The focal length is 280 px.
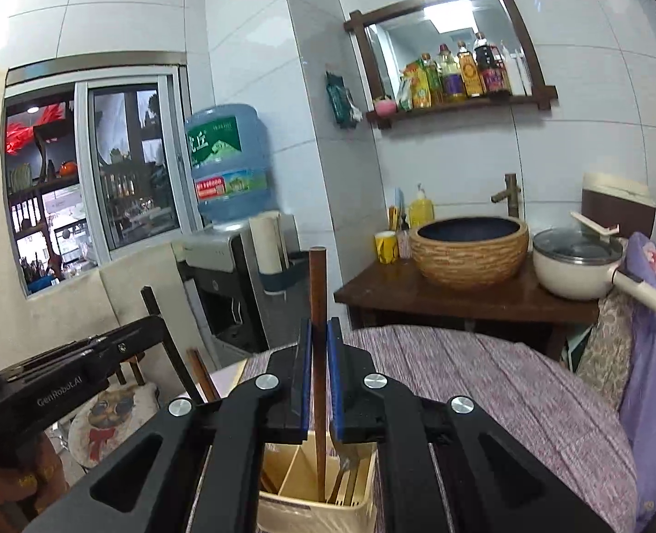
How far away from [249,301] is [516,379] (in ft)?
2.407

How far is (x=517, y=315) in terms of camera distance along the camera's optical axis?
1.859ft

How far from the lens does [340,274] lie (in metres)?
0.943

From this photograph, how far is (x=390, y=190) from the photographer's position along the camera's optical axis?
114.7 centimetres

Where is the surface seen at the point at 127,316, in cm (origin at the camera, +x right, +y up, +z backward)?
(-69.1, -18.1, -79.1)

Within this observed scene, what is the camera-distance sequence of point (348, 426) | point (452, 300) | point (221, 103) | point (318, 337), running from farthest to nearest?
point (221, 103) → point (452, 300) → point (318, 337) → point (348, 426)

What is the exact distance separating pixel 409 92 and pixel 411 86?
0.029m

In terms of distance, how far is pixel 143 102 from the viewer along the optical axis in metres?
0.814

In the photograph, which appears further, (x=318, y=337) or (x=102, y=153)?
(x=102, y=153)

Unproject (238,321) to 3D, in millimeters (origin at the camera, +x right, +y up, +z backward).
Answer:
(-304, -189, -921)

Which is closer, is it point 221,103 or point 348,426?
point 348,426

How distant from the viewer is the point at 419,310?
0.731m

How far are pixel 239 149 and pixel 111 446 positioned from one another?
91.2 cm

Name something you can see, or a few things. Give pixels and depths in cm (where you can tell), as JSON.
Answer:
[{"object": "dividers", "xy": [292, 471], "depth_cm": 19.5}, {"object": "brown chopstick", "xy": [317, 370]}, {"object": "spoon", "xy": [347, 460], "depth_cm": 18.1}]

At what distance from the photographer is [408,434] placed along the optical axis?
5.6 centimetres

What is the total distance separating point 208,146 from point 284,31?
1.599 ft

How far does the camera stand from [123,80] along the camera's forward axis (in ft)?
2.219

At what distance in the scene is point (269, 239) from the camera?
2.541 ft
